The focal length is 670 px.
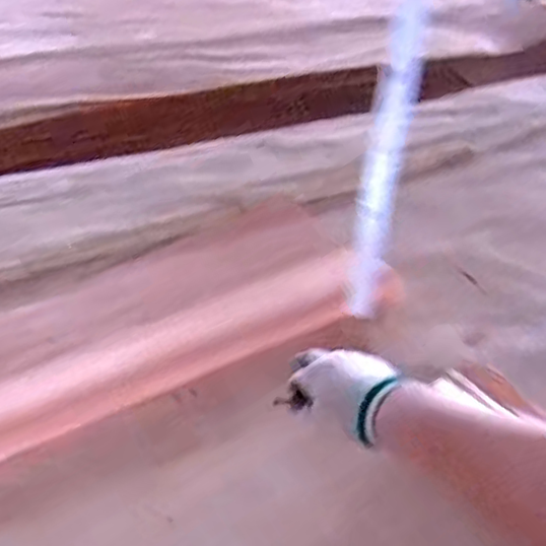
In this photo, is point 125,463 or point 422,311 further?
point 422,311

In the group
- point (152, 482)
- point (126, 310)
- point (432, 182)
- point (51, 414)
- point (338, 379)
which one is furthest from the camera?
point (432, 182)

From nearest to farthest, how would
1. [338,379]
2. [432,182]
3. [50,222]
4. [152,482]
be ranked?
1. [338,379]
2. [152,482]
3. [50,222]
4. [432,182]

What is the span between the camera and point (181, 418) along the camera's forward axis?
72.4 centimetres

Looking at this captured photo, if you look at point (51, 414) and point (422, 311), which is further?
point (422, 311)

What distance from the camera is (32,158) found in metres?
1.66

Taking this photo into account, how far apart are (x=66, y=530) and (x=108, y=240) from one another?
454 millimetres

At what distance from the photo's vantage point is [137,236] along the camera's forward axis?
0.97m

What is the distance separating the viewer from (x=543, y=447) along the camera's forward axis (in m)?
0.45

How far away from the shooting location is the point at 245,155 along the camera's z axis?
1.32 m

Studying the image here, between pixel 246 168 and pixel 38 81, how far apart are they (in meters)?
1.27

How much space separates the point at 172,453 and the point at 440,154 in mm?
896

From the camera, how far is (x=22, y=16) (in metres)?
2.41

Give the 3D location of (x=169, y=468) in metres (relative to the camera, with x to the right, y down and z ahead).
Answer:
(-0.106, 0.200, 0.687)

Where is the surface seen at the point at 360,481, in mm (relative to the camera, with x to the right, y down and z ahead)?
(87, 206, 662)

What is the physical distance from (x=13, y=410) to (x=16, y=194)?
42.2cm

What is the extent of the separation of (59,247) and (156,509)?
0.46 meters

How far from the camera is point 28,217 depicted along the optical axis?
1.01 m

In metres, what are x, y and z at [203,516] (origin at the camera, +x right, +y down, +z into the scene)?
(-0.067, 0.235, 0.649)

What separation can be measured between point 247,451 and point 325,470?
0.275 ft

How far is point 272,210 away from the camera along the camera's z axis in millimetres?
938

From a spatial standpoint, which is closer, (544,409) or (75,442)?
(75,442)

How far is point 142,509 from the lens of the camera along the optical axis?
25.41 inches
